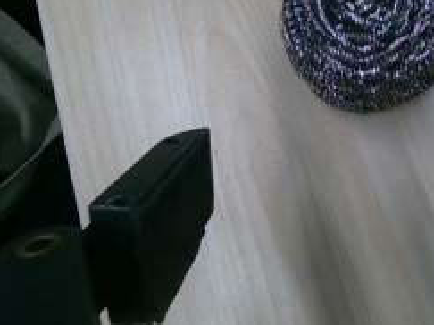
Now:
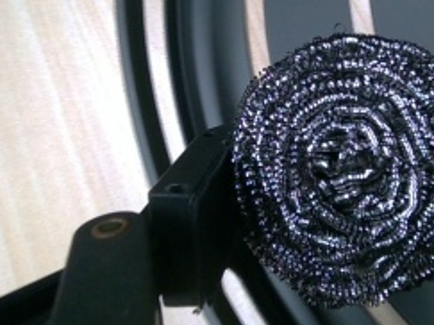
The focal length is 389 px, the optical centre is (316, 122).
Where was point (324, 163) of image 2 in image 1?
moved
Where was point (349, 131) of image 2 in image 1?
moved
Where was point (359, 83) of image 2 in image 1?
moved
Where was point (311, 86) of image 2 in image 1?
moved
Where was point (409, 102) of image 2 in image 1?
moved
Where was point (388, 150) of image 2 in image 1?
moved
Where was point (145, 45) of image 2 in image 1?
out of view
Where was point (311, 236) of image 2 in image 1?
moved
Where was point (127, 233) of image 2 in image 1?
on the gripper
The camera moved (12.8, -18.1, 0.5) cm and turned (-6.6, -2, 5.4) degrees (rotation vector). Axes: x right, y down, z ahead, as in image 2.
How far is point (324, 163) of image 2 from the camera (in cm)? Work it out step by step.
Same point in image 1: it moved, so can't triangulate
Depth: about 6.6 cm
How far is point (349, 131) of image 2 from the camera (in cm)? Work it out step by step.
Same point in image 1: it moved, so can't triangulate
Depth: about 6.6 cm
